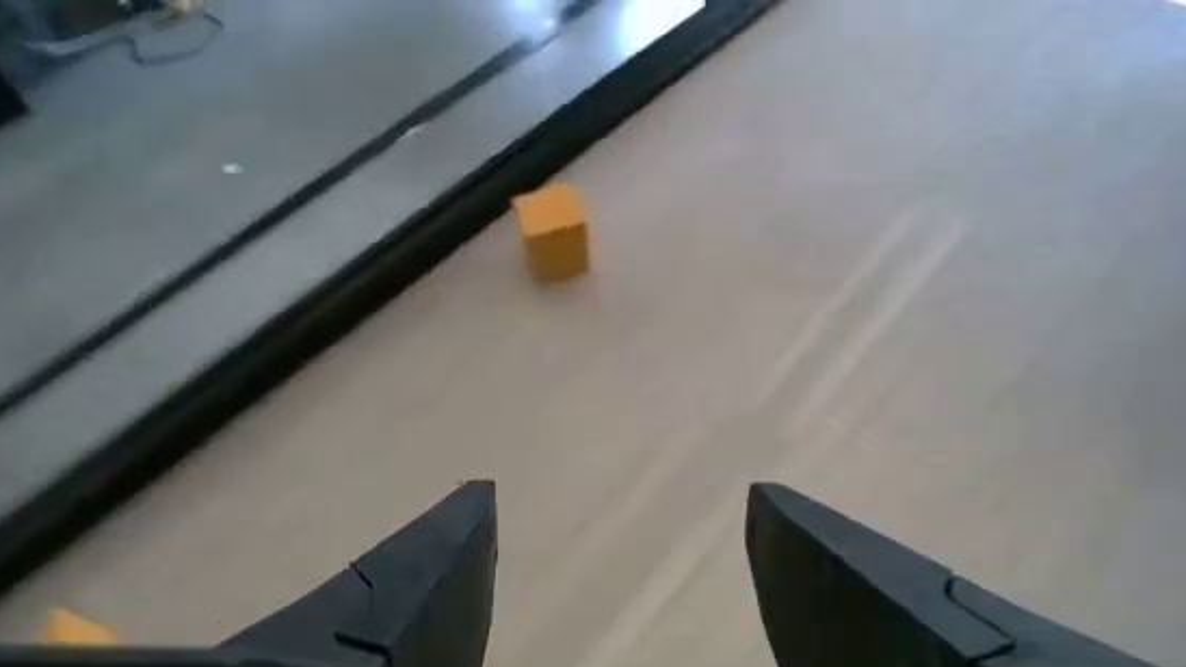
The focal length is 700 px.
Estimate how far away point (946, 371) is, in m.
0.291
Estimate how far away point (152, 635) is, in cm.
26.8
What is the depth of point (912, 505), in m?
0.260
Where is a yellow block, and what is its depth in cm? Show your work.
Location: (548, 208)
Endpoints: (544, 188), (565, 277)
Span in the image = sqrt((565 - 544)^2 + (277 - 188)^2) = 91 px
True span: about 4.3 cm
Distance from the camera = focal length * true span / span in the image = 700 * 4.3 / 91 = 33.1 cm
